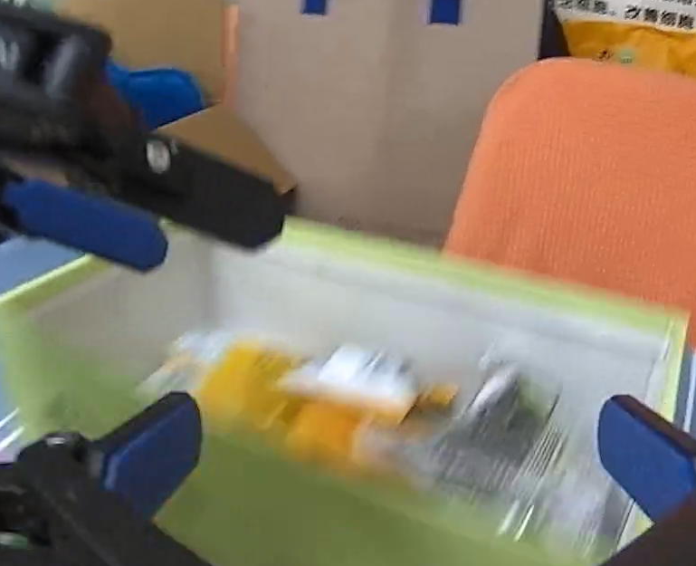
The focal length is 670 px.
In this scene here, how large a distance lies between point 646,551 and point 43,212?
195 millimetres

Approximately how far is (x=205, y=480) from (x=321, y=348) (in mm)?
162

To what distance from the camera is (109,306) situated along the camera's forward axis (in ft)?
1.135

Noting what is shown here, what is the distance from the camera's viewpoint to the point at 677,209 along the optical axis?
61.3 cm

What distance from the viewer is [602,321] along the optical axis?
29.6 cm

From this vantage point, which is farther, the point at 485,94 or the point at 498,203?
the point at 485,94

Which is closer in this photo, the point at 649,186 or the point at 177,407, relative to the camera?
the point at 177,407

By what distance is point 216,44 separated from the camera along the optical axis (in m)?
0.903

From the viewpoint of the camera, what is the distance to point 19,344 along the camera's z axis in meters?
0.260

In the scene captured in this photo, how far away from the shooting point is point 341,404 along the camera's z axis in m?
0.293

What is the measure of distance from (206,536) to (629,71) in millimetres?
618

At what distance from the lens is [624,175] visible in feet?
2.080

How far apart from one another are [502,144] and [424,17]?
22.4 cm

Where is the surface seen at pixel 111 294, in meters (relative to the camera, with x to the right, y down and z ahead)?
(-0.126, 0.007, 0.344)

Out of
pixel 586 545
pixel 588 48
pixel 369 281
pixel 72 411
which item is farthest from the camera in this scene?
pixel 588 48

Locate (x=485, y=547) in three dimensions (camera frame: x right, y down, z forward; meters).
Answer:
(0.036, 0.073, 0.172)

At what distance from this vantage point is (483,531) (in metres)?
0.171

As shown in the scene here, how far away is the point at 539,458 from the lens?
239 mm

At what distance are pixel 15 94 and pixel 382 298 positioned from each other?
262mm

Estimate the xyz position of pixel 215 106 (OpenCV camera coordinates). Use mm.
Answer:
(-187, -243, 905)

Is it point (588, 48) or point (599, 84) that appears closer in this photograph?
point (599, 84)

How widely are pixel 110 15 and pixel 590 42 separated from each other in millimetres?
725

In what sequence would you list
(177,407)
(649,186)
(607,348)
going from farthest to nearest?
(649,186) → (607,348) → (177,407)
